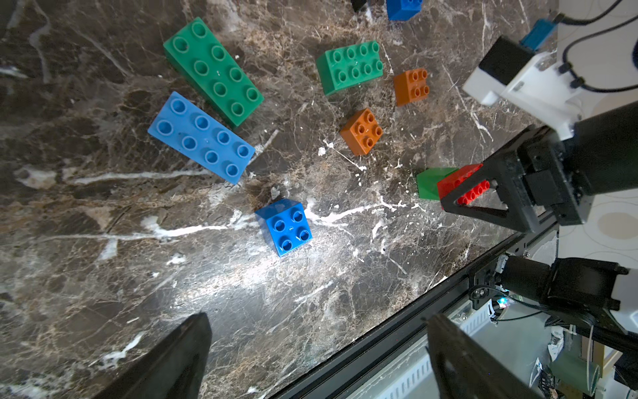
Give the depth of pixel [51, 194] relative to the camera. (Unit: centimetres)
14.0 centimetres.
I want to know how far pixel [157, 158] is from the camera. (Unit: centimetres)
16.4 centimetres.
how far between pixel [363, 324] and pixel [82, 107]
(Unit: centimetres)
32.3 centimetres.
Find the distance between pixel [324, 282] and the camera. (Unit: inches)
9.7 inches.
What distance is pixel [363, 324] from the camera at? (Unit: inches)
11.1 inches.
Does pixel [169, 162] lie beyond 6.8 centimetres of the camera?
Yep.
